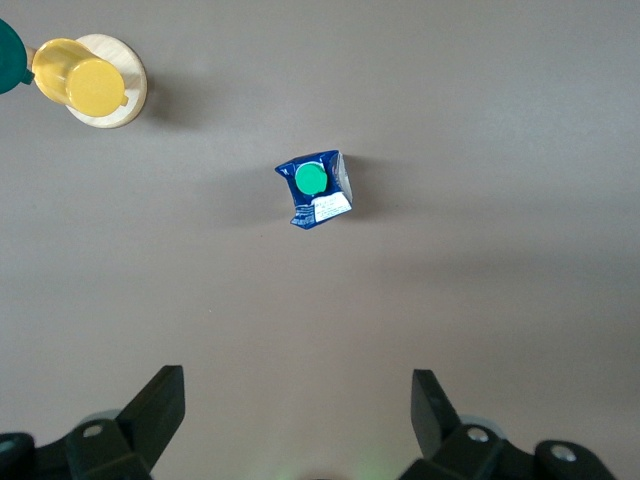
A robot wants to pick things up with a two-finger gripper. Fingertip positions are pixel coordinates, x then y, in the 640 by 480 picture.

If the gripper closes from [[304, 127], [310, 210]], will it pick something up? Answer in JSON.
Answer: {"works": false, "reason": "finger_hits_object"}

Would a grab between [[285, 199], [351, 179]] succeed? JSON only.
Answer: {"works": true}

